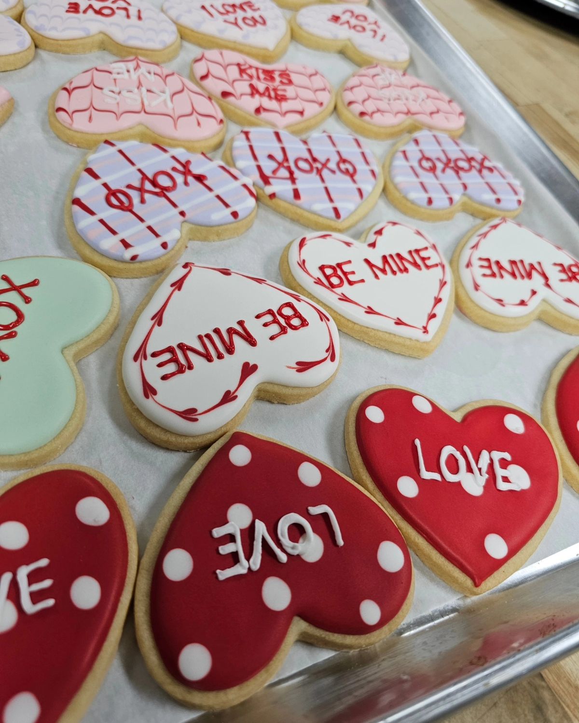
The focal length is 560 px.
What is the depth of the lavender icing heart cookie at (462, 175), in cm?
30.6
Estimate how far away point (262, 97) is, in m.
0.30
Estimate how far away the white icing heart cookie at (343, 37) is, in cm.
35.7
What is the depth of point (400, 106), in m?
0.33
